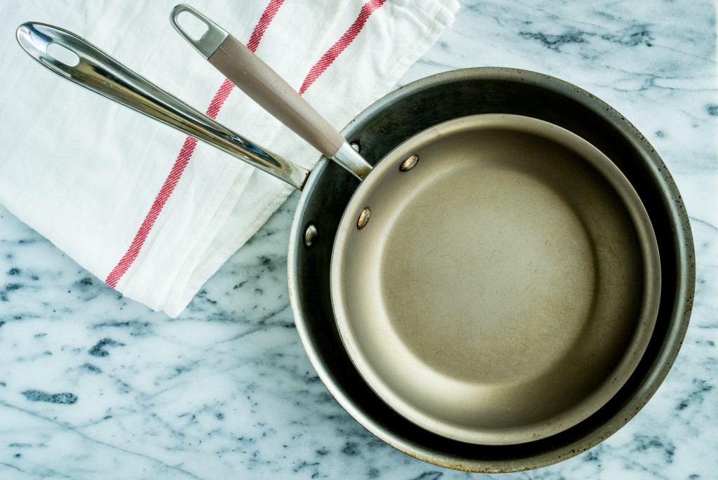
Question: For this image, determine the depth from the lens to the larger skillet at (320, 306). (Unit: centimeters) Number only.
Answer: 55.1

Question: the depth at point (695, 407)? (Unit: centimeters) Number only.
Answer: 55.9

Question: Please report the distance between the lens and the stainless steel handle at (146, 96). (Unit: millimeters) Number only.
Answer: 480

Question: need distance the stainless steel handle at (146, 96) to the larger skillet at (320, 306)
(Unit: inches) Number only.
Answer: 7.2

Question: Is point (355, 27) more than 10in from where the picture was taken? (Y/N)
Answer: Y

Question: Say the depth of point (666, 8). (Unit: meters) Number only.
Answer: 0.567

